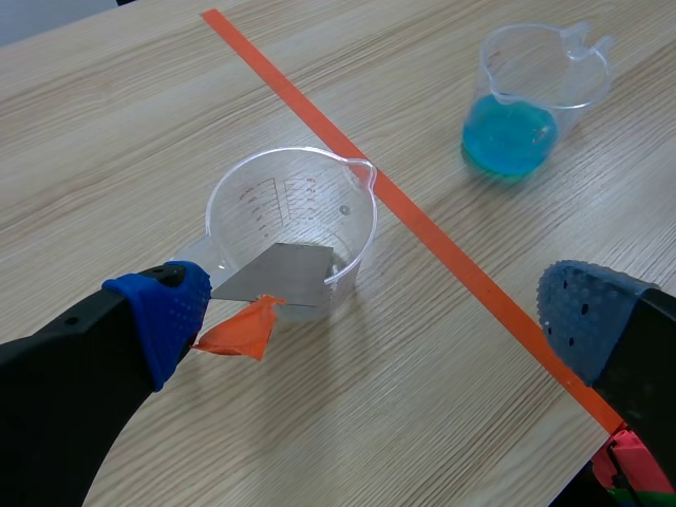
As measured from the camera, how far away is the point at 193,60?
0.417 m

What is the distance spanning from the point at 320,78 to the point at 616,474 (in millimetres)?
397

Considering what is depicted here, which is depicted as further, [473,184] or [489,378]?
[473,184]

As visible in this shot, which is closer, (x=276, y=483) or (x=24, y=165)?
(x=276, y=483)

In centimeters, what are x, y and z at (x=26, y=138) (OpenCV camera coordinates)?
(-27.8, -10.9, 36.4)

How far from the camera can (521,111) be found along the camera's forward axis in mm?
292

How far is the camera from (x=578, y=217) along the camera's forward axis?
0.338 metres

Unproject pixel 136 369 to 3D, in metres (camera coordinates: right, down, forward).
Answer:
(-0.043, 0.023, 0.088)

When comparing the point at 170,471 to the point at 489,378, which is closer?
the point at 170,471

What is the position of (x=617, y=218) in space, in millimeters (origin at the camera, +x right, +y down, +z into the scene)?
(228, -36, 339)

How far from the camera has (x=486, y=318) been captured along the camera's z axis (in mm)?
295

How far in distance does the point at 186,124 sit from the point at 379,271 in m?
0.226

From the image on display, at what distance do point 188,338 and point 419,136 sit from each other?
1.051 feet

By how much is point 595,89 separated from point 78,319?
1.150 ft

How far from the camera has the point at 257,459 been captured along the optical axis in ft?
0.822

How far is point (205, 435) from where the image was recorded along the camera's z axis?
25.6 cm

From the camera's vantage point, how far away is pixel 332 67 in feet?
1.367

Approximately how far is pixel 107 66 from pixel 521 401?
1.558 ft

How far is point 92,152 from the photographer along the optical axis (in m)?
0.359

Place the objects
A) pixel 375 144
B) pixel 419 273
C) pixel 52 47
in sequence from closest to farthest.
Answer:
pixel 419 273, pixel 375 144, pixel 52 47

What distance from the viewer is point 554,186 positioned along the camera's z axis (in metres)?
0.352

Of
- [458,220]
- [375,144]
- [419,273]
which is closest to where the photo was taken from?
[419,273]

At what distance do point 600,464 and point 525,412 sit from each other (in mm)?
56
